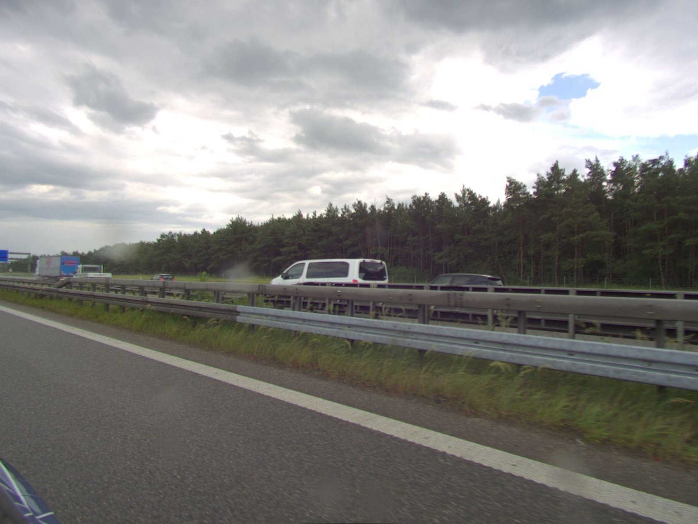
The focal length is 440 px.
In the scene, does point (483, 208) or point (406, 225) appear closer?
point (483, 208)

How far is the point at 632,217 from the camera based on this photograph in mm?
46087

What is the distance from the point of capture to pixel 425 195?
59541mm

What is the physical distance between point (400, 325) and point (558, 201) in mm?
41064

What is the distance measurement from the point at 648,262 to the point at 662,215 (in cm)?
642

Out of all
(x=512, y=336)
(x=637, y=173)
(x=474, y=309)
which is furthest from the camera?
(x=637, y=173)

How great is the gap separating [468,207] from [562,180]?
11354 mm

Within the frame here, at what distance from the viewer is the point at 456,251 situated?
5243 cm

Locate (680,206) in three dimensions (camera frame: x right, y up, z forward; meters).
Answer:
(30.70, 5.02, 39.84)

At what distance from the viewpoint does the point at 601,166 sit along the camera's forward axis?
168 feet

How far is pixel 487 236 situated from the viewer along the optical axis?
50.4 m

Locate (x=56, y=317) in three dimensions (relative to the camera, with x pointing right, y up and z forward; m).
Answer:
(-9.24, -1.69, 13.87)

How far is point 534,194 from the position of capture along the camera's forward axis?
5173 cm

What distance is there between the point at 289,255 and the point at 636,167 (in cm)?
5317

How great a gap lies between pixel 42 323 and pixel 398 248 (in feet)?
172

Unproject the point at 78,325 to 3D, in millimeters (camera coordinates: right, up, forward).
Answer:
(-7298, -1664, 11855)

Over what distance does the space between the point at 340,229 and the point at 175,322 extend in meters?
62.8

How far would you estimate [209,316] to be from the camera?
8774 millimetres

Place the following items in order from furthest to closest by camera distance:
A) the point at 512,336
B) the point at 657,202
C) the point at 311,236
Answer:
the point at 311,236 > the point at 657,202 > the point at 512,336

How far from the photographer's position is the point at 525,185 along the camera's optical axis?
48584mm

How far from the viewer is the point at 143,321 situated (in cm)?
1036

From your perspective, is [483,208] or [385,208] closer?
[483,208]

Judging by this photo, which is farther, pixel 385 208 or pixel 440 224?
pixel 385 208
